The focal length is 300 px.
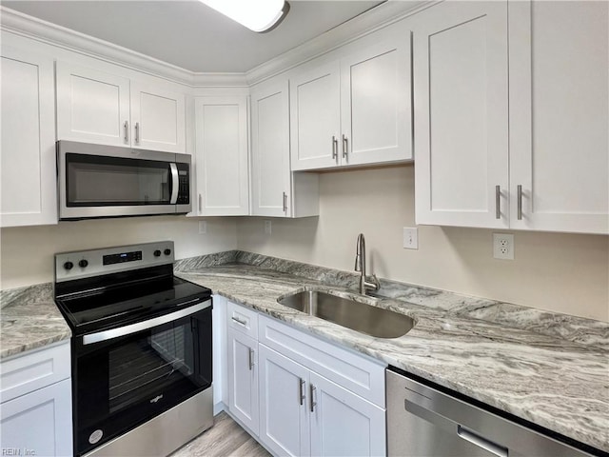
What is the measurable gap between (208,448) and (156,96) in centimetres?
221

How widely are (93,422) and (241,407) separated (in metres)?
0.77

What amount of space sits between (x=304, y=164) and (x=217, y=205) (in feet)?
2.59

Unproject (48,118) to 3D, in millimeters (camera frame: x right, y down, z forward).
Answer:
(-1324, -567, 1558)

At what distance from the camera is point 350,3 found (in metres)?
1.38

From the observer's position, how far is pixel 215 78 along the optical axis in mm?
2156

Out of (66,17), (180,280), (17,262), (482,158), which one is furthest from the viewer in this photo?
(180,280)

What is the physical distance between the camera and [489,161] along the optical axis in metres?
1.13

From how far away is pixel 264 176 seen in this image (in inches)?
84.6

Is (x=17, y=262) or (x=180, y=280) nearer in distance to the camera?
(x=17, y=262)

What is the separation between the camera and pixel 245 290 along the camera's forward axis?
192cm

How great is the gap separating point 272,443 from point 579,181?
182 centimetres

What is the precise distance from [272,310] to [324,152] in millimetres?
919

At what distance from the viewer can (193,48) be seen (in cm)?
176

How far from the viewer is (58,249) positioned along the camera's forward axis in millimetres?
1868

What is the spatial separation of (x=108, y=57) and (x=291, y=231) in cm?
160

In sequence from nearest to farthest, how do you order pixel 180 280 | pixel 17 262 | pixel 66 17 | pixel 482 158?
1. pixel 482 158
2. pixel 66 17
3. pixel 17 262
4. pixel 180 280

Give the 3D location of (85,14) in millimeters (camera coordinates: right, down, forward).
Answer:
(-1044, -1017, 1437)

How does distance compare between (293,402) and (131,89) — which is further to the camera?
(131,89)

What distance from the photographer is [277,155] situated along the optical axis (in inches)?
80.4

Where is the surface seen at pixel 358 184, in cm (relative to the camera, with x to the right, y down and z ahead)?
(35, -29, 195)

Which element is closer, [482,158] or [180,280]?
[482,158]

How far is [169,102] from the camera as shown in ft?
6.68
